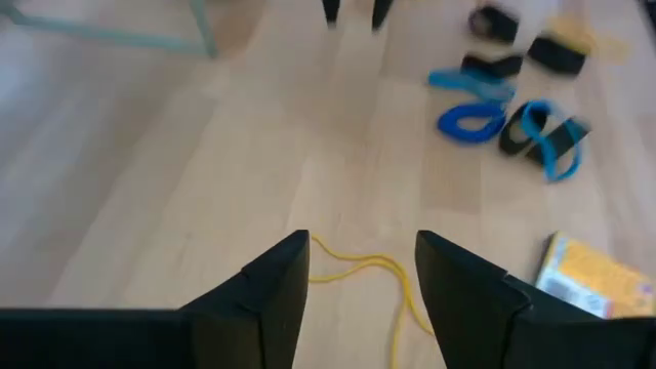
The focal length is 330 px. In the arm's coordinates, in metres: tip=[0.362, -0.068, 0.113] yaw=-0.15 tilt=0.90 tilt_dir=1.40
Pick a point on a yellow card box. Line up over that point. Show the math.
Yellow card box: at (584, 278)
Where the gripper would land: (341, 317)
Offset right in the image ≈ 0.160 m
Offset up in the image ≈ 0.022 m
Image right, in the arm's axes = (cos(yaw), sin(yaw)) = (cos(-0.15), sin(-0.15)) = (0.989, -0.149)
Image up, in the arm's axes = (-sin(yaw), cos(yaw)) = (0.149, 0.989)
Move = offset right × image right + offset up × image up = 0.160 × (0.989, -0.149) + 0.022 × (0.149, 0.989) = (0.162, -0.002) m
Goal = tip + move = (0.362, -0.068) + (0.162, -0.002) = (0.524, -0.070) m
Distance to move = √(0.162² + (-0.002)²) = 0.162 m
Lined up before the move (within 0.02 m)? 0.162 ≥ 0.02, so no
